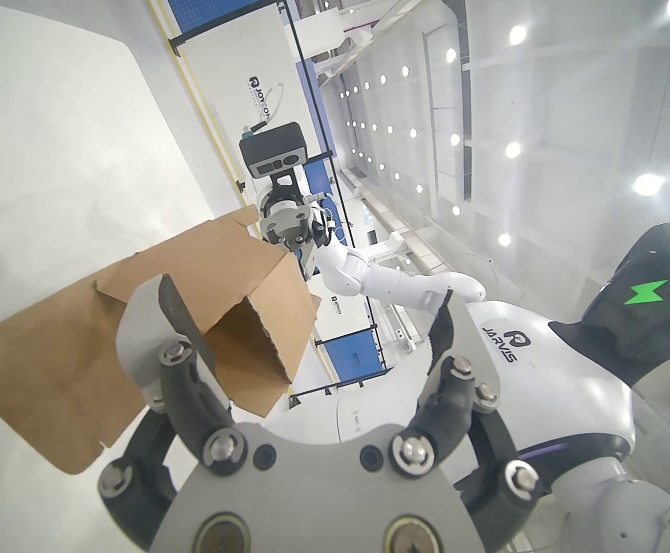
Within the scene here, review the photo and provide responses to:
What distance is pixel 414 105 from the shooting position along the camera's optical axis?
5.437m

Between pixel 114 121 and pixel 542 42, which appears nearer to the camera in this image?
pixel 114 121

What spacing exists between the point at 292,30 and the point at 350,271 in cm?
282.2

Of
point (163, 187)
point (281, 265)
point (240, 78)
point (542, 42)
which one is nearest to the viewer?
point (281, 265)

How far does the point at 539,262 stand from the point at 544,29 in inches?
128.45

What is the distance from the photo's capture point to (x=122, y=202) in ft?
1.191

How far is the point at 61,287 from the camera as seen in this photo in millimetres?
241

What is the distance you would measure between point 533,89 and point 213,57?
4.145m

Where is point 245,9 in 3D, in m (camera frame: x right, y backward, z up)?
(-0.688, -2.107, 2.484)

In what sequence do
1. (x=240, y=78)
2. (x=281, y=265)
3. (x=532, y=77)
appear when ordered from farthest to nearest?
(x=532, y=77) > (x=240, y=78) > (x=281, y=265)

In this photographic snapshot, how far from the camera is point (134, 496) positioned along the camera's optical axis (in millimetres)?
54

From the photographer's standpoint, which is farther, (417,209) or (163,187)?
(417,209)

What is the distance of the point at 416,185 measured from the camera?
643.9cm

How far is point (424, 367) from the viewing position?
45.1 cm

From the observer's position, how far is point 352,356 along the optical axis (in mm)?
4053

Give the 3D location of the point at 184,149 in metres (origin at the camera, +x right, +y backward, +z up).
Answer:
(-1.090, -1.955, 1.054)

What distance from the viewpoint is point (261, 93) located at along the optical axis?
2.498 meters

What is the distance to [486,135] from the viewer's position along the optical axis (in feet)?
13.762

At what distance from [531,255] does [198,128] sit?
5222mm

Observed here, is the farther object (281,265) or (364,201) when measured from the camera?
(364,201)

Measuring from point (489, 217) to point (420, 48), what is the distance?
11.860 ft

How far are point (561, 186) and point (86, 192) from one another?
489.8 centimetres

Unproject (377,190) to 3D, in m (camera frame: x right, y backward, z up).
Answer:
(1.709, -7.503, 2.730)
